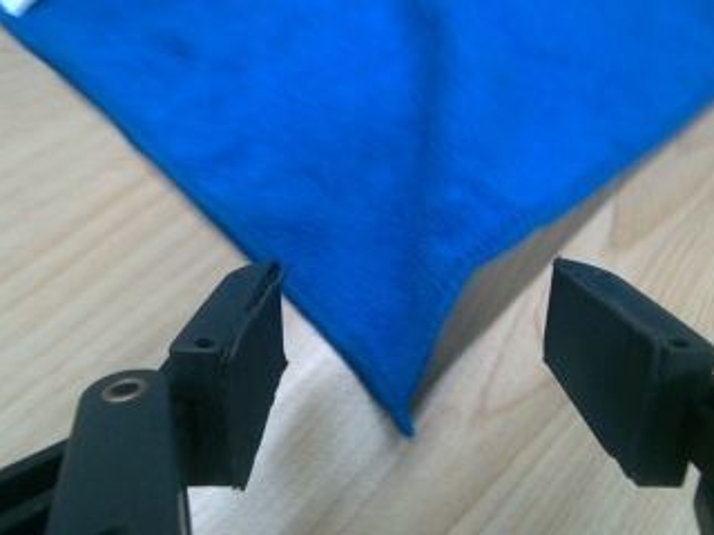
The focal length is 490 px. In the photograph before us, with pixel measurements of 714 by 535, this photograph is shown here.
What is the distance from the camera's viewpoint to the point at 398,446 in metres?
0.125

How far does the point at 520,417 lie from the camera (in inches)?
5.03

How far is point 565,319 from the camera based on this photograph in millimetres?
92

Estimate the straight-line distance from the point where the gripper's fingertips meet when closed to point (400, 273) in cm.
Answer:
3.6

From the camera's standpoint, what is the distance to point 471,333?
14.0 cm

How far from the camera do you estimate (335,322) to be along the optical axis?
0.142 metres

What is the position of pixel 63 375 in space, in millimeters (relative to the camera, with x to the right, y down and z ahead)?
(-81, 30, 135)

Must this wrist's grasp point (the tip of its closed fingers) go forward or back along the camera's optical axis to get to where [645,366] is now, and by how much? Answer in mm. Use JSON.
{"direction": "back", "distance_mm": 43}

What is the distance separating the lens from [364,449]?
0.409ft

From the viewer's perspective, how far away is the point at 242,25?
208mm

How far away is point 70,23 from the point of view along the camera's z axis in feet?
0.687

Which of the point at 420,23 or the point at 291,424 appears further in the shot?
the point at 420,23

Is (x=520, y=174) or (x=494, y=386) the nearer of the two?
(x=494, y=386)

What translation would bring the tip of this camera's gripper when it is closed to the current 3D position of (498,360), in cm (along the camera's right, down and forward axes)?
(2.9, 1.9, 2.2)

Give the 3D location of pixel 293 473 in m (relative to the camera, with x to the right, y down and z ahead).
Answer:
(-0.016, 0.052, 0.122)

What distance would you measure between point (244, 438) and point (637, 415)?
6.0 centimetres

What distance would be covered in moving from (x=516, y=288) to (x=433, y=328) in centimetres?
2.9

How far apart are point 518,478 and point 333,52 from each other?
16.9 centimetres

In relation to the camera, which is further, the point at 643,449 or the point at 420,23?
the point at 420,23

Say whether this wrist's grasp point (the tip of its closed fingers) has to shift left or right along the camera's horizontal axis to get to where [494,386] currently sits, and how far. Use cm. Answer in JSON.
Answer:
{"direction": "right", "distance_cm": 2.6}

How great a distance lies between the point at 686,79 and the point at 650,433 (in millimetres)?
181

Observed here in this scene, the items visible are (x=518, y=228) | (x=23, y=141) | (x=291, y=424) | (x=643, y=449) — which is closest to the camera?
(x=643, y=449)

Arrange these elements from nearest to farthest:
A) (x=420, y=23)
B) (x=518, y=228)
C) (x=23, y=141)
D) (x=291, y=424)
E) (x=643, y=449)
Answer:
1. (x=643, y=449)
2. (x=291, y=424)
3. (x=518, y=228)
4. (x=23, y=141)
5. (x=420, y=23)

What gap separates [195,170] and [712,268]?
17.3cm

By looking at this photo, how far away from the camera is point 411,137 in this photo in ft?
0.577

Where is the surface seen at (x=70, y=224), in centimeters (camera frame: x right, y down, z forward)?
(-9.4, -1.4, 16.0)

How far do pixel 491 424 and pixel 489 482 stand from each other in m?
0.014
